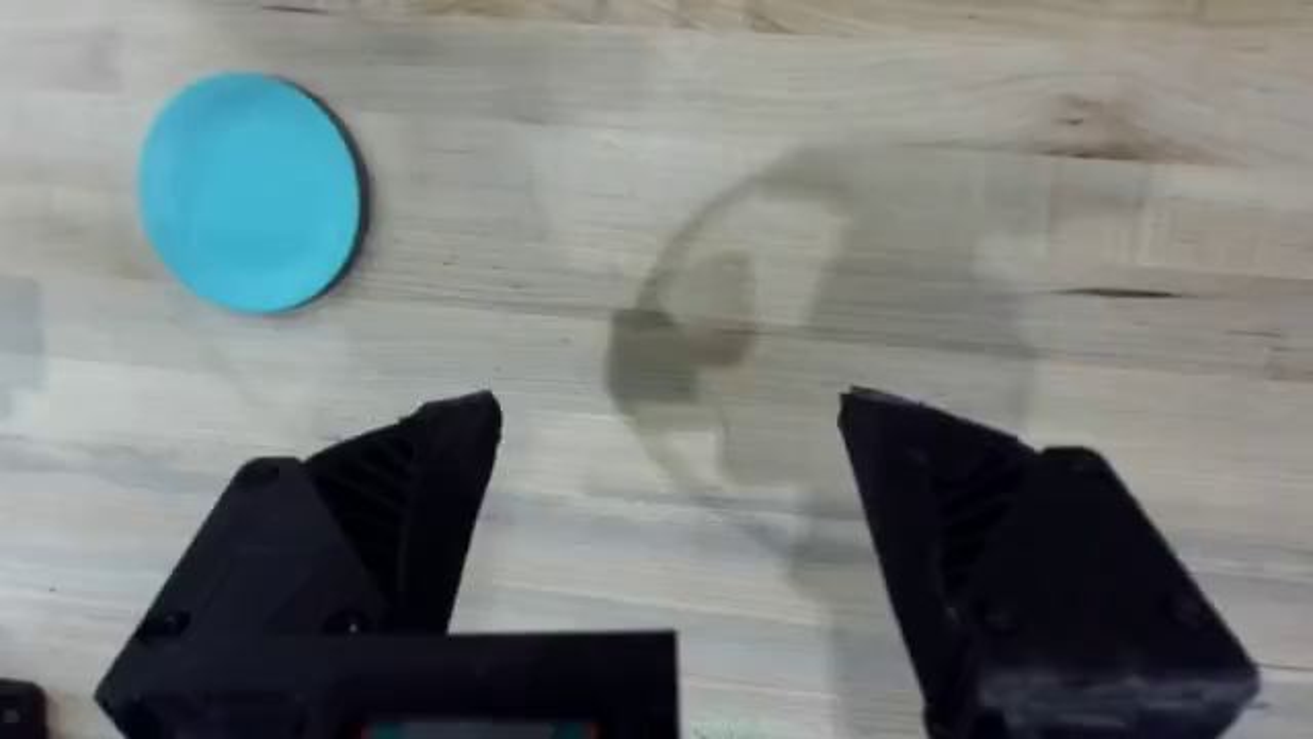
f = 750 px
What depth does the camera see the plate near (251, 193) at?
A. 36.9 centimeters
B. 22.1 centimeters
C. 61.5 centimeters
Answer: A
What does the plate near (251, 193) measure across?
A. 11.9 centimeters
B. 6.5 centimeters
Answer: A
